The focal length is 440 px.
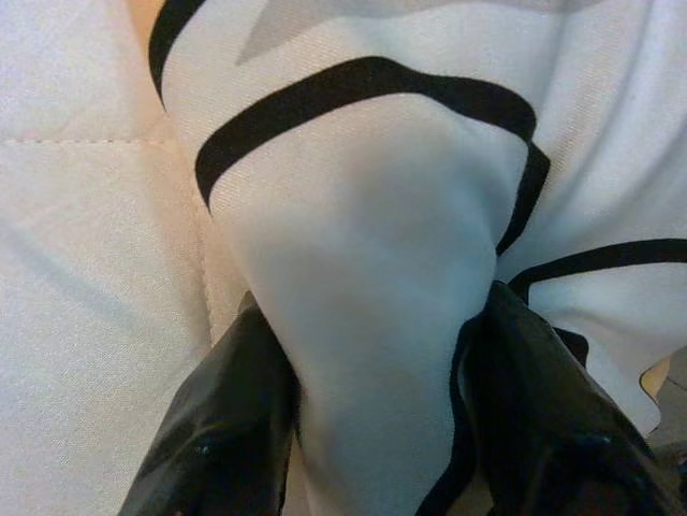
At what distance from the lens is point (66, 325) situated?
8.9 cm

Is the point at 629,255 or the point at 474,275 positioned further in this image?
the point at 629,255

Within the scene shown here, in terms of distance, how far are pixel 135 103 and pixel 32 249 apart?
0.04 m

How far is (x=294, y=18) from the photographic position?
0.06m

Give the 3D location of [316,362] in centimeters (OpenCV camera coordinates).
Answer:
(-0.5, 1.6, 6.7)

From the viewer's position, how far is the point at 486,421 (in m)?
0.07

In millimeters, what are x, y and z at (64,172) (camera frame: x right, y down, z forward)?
(-59, -18, 90)

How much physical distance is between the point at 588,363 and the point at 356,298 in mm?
72

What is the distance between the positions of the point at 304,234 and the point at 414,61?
0.03 metres

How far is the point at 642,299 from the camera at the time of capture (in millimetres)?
100

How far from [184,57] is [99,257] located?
4.7cm

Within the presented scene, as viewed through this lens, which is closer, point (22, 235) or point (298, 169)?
point (298, 169)

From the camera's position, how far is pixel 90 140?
9.1cm

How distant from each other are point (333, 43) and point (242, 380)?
0.163ft

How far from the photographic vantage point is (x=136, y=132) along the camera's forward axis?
92 millimetres

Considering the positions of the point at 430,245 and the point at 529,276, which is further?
the point at 529,276

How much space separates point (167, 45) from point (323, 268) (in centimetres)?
4.2

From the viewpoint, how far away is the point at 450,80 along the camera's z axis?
0.07 metres

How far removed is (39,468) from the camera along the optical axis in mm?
87

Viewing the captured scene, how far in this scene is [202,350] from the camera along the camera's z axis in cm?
9.5

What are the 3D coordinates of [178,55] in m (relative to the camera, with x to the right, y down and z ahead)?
(-0.026, -0.031, 0.067)
